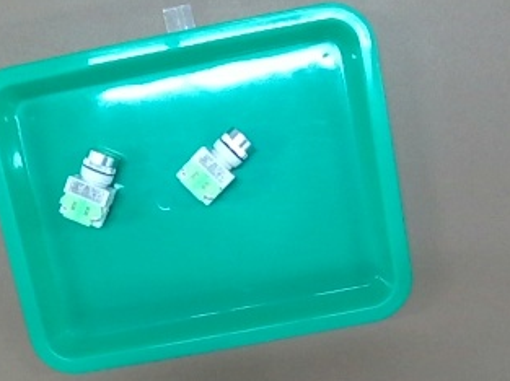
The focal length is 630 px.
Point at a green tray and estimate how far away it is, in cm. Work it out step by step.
Location: (298, 253)
Edges: (2, 227), (391, 154)
Apparent span = √((391 - 2)² + (227 - 154)²) = 396 px
Actual span ≈ 32.6 cm
Depth = focal length · actual span / apparent span = 630 · 32.6 / 396 = 51.9 cm
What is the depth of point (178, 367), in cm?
58.3
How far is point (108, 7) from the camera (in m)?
0.52
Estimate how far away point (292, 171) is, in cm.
54.4
